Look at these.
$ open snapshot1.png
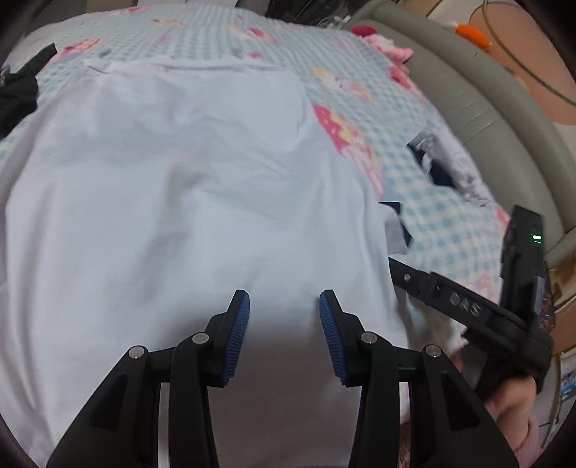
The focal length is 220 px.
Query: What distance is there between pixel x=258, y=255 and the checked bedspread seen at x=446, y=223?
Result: 11.8 in
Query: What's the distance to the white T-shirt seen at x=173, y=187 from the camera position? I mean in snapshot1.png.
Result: 5.1 in
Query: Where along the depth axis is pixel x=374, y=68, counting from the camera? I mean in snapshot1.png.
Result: 20.7 in
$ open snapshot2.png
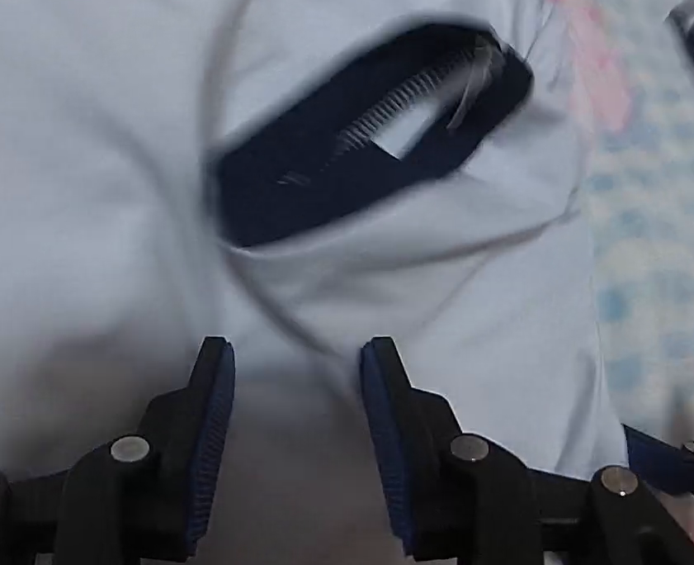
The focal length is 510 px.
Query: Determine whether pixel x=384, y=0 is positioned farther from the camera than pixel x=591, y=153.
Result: no
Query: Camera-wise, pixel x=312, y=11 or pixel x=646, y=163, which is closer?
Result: pixel x=312, y=11
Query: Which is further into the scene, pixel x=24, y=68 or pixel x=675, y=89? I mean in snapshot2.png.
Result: pixel x=675, y=89
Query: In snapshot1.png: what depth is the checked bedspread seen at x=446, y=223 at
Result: 10.7 in
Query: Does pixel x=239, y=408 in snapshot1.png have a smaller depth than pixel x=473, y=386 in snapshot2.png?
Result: yes
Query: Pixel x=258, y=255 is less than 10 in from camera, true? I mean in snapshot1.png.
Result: yes
